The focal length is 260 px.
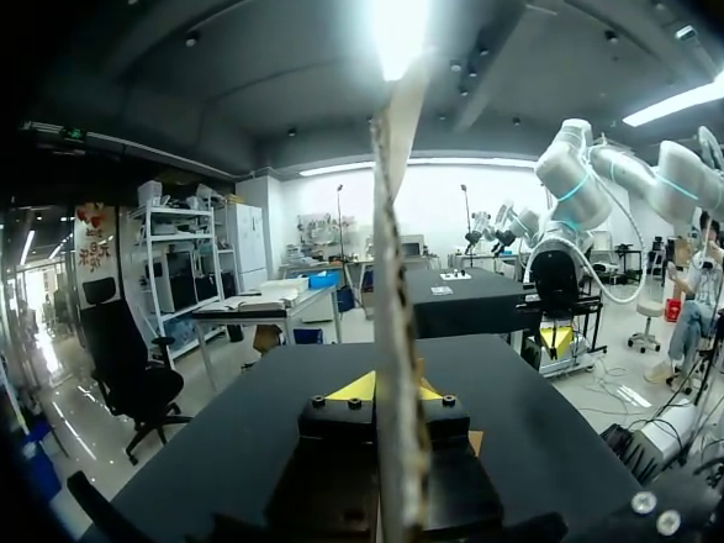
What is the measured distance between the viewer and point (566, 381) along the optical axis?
1.278 meters

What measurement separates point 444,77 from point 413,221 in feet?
8.618

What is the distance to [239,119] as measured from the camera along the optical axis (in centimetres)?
341.7

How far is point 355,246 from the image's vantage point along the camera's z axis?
4850 mm

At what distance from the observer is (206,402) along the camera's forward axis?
1602 mm

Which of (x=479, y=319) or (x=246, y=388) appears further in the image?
(x=479, y=319)

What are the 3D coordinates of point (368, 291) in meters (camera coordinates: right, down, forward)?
(0.101, 0.335, 4.268)

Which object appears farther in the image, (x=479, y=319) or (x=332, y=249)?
(x=332, y=249)

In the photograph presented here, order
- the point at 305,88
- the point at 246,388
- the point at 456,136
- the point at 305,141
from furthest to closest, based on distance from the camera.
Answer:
1. the point at 305,141
2. the point at 456,136
3. the point at 305,88
4. the point at 246,388

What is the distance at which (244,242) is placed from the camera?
3705 mm

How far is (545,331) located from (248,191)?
5.024m

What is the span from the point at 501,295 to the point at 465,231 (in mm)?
3729

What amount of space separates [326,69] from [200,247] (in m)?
2.884

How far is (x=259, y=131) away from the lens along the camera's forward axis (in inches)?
158.44

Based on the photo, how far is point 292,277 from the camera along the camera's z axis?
4544 mm

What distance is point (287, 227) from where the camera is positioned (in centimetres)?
499.7

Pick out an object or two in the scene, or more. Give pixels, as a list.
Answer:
- cardboard (396, 288)

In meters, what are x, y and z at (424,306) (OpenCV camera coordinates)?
(0.281, 0.157, 1.133)
